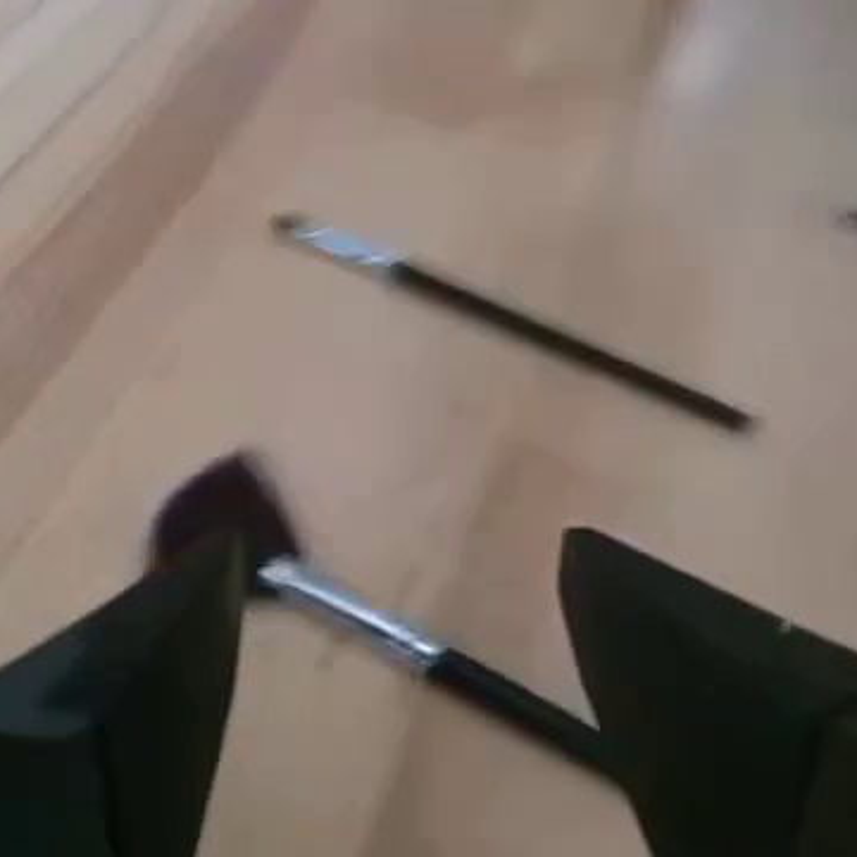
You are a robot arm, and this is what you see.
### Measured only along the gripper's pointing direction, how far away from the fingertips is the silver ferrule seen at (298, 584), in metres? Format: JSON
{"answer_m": 0.053}

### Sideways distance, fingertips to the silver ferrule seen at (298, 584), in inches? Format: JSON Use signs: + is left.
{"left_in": 0.8}

